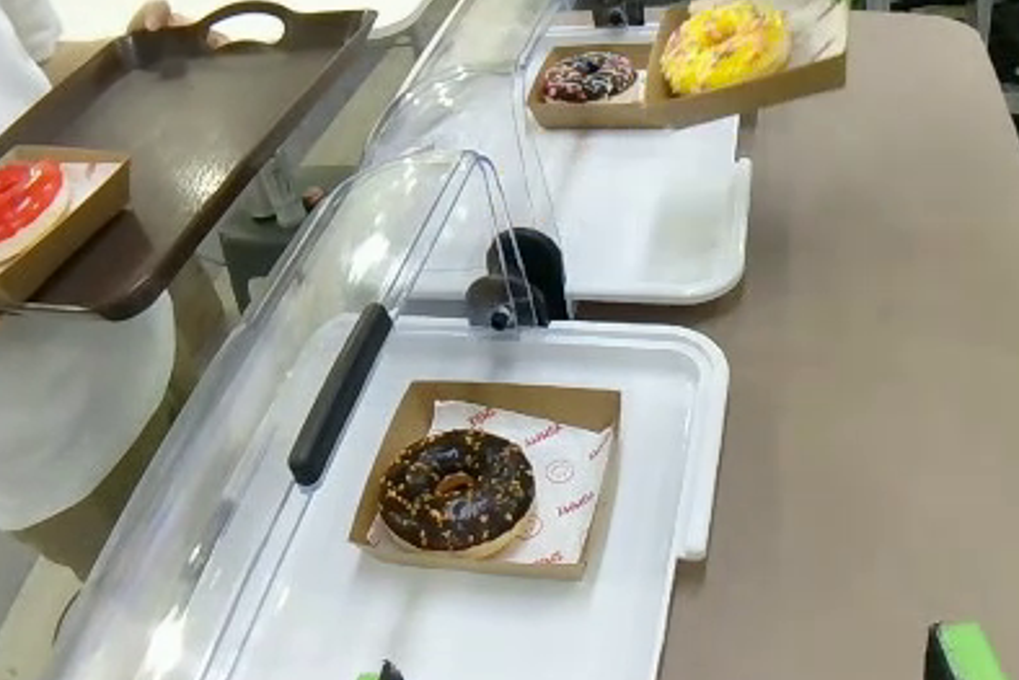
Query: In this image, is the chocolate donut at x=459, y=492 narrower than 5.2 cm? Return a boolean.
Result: False
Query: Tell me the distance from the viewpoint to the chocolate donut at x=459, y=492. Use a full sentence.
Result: The camera sees the chocolate donut at x=459, y=492 at a depth of 54.7 cm.
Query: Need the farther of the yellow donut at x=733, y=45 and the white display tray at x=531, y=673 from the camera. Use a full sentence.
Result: Between the yellow donut at x=733, y=45 and the white display tray at x=531, y=673, the one lying at greater depth is the yellow donut.
